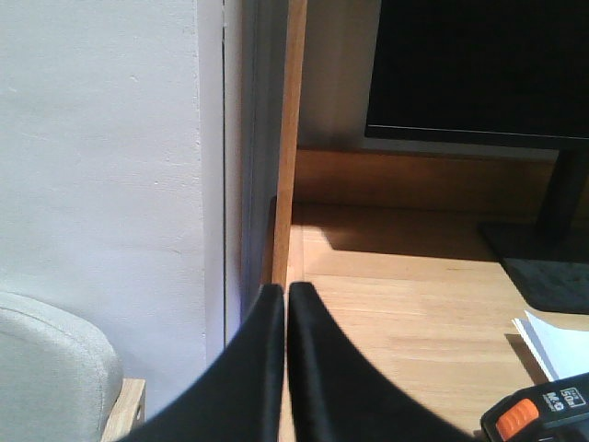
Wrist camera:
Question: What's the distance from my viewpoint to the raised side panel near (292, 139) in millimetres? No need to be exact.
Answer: ~351 millimeters.

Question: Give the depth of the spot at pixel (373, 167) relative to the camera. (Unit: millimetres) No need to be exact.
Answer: ~629 millimeters.

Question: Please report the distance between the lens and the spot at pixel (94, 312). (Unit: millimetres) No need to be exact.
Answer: ~461 millimeters.

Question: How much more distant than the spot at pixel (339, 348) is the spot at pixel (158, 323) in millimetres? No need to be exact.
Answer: ~394 millimeters.

